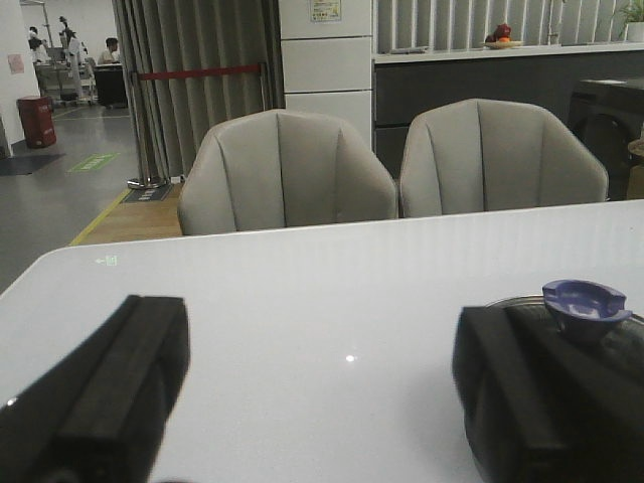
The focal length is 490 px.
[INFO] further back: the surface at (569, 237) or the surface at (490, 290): The surface at (569, 237)
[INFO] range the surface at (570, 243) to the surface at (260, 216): 65 centimeters
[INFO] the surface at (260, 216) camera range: 116 centimeters
